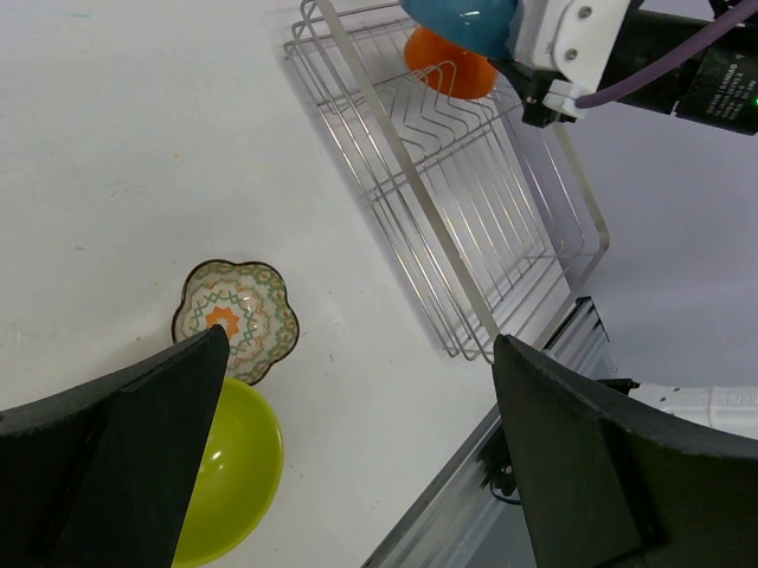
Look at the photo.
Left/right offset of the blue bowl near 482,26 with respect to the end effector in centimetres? 8 to the right
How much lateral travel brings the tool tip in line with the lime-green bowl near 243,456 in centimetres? 9 to the left
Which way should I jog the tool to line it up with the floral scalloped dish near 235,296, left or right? left
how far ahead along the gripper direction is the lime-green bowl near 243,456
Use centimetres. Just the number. 3
